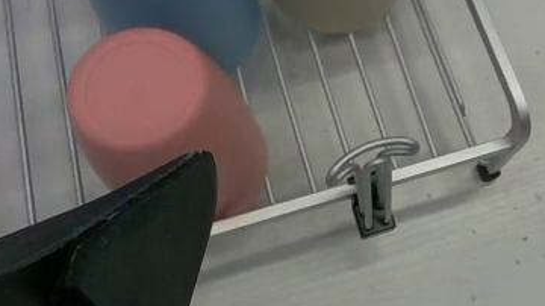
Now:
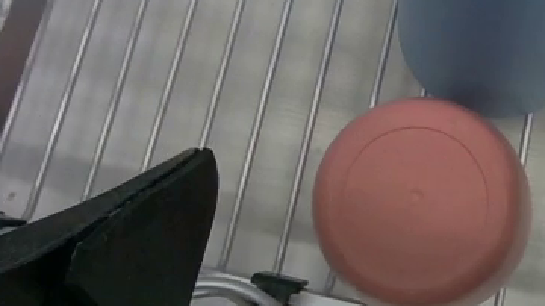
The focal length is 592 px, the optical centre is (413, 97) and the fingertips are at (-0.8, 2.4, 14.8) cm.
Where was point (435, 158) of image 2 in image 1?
[142, 57]
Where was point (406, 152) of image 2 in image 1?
[122, 61]
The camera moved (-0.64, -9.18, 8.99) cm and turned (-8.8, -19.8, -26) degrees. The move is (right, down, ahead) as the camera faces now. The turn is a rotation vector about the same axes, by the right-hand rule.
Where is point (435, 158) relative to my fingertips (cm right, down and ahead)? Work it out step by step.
In image 1: (142, 57)
Lens distortion: small
With the camera's turn undone = (142, 57) rotated by (8.8, 19.8, 26) degrees = (414, -93)
Shift in y = -93 - 158 = -251 px
Pixels from centre = -93 - 97 = -190 px
Depth = (focal length * move down - pixels from centre * move ahead) / shift = (592 * (-9.18) - (-190) * 8.99) / (-251) = (-5434.56 - (-1708.1)) / (-251) = -3726.46 / (-251) = 14.8 cm
Right of the camera = (x - centre x) * depth / focal length = (435 - 413) * 14.8 / 592 = 0.6 cm
Down from the camera = (y - centre y) * depth / focal length = (158 - 97) * 14.8 / 592 = 1.5 cm
Offset = (right, down, depth) - fingertips = (0.6, 1.5, 14.8) - (-0.8, 2.4, 14.8) = (1.4, -0.9, 0.0) cm
Is that point where the fingertips would close? maybe
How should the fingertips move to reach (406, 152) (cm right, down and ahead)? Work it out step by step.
In image 1: (122, 61)
Lens distortion: small
With the camera's turn undone = (122, 61) rotated by (8.8, 19.8, 26) degrees = (396, -96)
Shift in y = -96 - 152 = -248 px
Pixels from centre = -96 - 97 = -193 px
Depth = (focal length * move down - pixels from centre * move ahead) / shift = (592 * (-9.18) - (-193) * 8.99) / (-248) = (-5434.56 - (-1735.07)) / (-248) = -3699.49 / (-248) = 14.9 cm
Right of the camera = (x - centre x) * depth / focal length = (406 - 413) * 14.9 / 592 = -0.2 cm
Down from the camera = (y - centre y) * depth / focal length = (152 - 97) * 14.9 / 592 = 1.4 cm
Offset = (right, down, depth) - fingertips = (-0.2, 1.4, 14.9) - (-0.8, 2.4, 14.8) = (0.6, -1.0, 0.1) cm
Is that point where the fingertips would close? maybe
